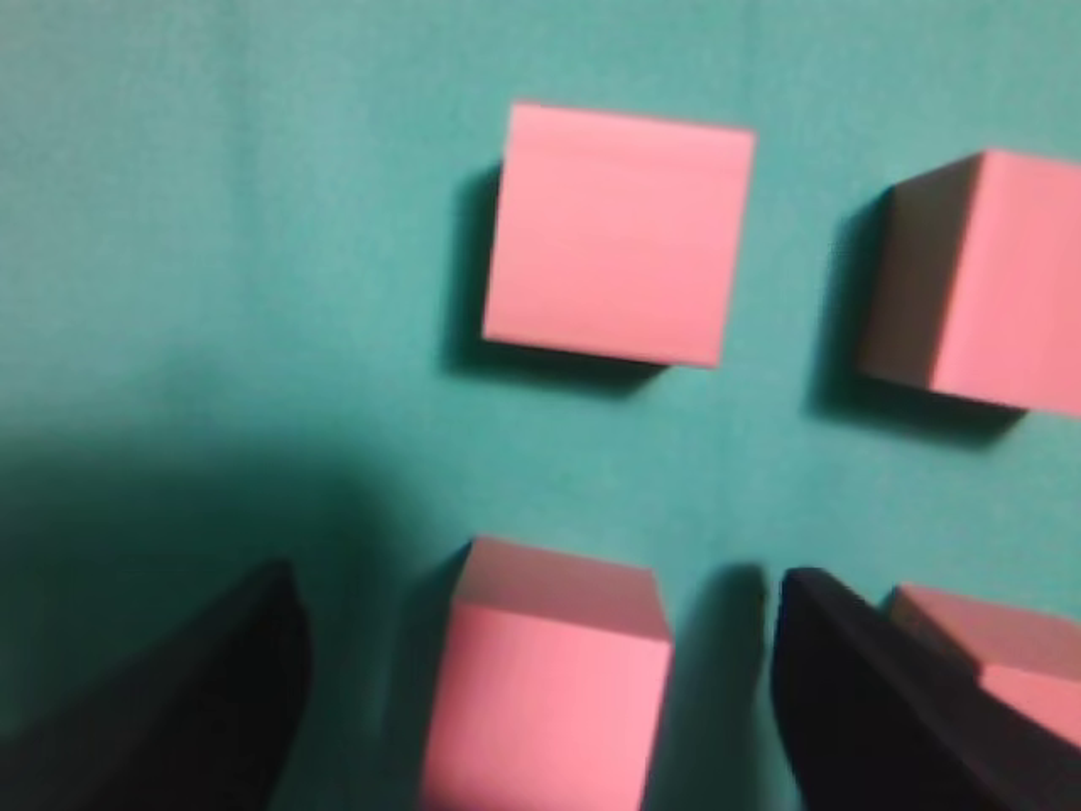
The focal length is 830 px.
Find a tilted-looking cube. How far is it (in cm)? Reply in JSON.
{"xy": [977, 304], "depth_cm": 10.7}
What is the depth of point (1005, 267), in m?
0.11
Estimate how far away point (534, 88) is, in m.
0.13
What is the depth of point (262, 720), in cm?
10.0
